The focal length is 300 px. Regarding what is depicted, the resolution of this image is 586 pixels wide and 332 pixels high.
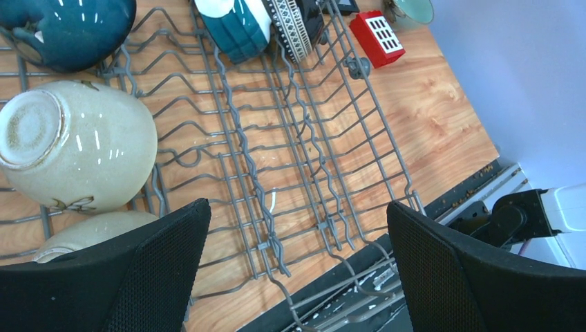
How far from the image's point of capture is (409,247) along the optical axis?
12.1 cm

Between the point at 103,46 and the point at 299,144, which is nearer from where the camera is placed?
the point at 103,46

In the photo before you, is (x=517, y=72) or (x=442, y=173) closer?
(x=442, y=173)

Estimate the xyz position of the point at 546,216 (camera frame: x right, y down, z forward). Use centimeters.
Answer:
(31.9, 6.1, 37.9)

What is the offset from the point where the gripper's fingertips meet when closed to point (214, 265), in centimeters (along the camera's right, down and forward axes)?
(-8.9, 8.4, 16.9)

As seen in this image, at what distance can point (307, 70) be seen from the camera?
1.522 feet

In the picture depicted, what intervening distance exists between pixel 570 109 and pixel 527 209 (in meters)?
0.34

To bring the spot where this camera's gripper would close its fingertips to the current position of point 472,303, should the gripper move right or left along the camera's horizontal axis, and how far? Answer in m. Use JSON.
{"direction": "right", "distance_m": 0.046}

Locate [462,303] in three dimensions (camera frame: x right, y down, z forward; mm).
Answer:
(45, 37, 81)

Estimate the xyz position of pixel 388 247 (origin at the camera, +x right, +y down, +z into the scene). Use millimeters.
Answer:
(132, 115, 438)

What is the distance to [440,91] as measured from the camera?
0.63 metres

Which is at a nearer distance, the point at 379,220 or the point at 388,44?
the point at 379,220

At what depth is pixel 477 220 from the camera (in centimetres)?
47.1

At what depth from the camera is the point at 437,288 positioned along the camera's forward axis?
9.6cm

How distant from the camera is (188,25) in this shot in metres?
0.40

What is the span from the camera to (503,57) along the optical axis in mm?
637

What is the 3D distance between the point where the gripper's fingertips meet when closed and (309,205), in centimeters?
24.3

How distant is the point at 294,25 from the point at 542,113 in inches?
22.76

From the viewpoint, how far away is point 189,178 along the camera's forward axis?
0.34 metres

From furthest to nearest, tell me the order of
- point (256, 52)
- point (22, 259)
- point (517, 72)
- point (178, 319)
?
1. point (517, 72)
2. point (256, 52)
3. point (22, 259)
4. point (178, 319)

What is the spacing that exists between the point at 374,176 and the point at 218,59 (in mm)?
280

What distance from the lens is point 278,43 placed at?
0.38 m

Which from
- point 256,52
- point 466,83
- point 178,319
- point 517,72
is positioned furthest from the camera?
point 466,83

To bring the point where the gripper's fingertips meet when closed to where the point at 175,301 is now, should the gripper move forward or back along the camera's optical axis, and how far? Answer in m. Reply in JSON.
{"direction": "back", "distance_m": 0.039}

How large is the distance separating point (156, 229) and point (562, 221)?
46.2cm

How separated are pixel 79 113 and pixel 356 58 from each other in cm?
31.0

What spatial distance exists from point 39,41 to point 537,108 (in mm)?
812
